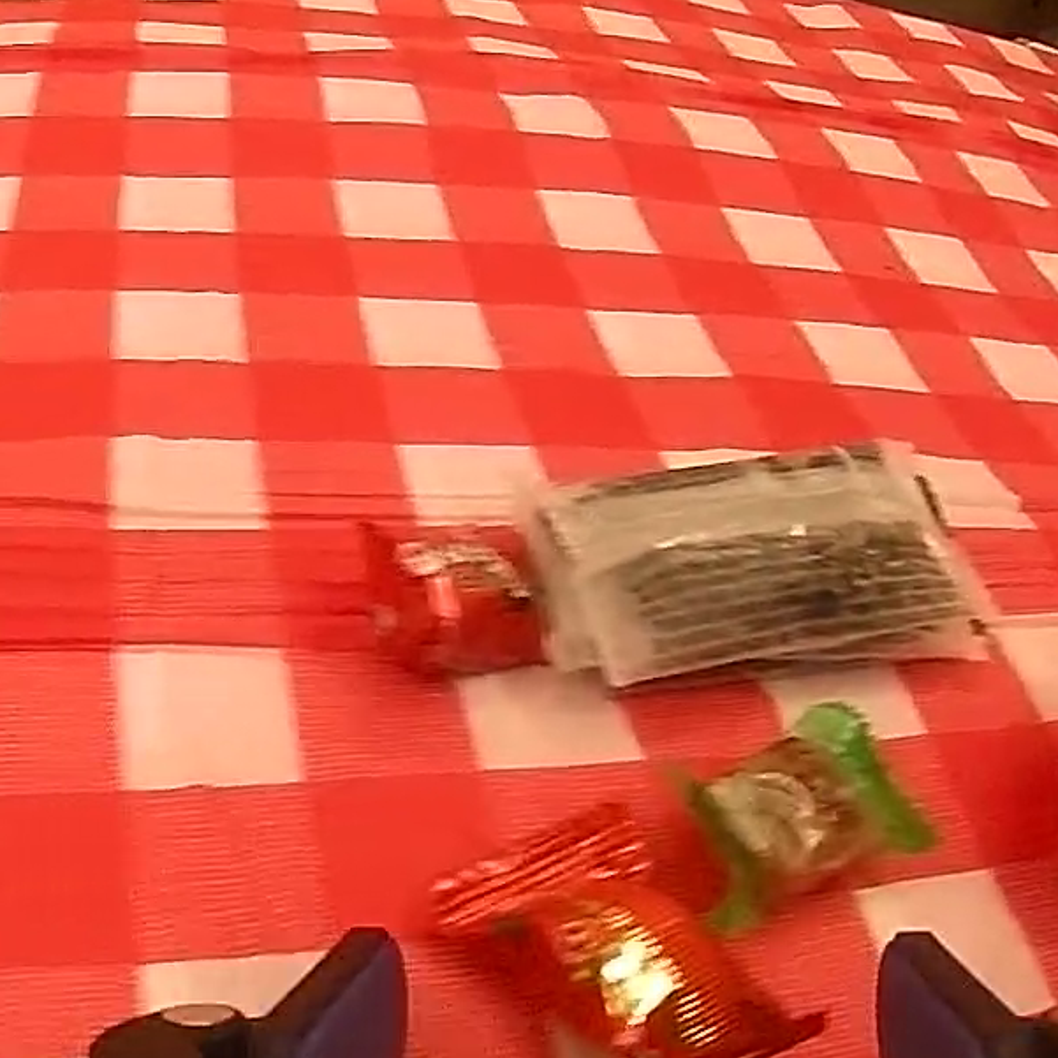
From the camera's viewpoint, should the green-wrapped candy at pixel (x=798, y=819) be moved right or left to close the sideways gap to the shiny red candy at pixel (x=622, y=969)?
left
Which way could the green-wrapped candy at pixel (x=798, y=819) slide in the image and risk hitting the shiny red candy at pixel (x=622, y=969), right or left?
left
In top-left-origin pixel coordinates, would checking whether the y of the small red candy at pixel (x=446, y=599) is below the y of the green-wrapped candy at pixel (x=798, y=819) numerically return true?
yes
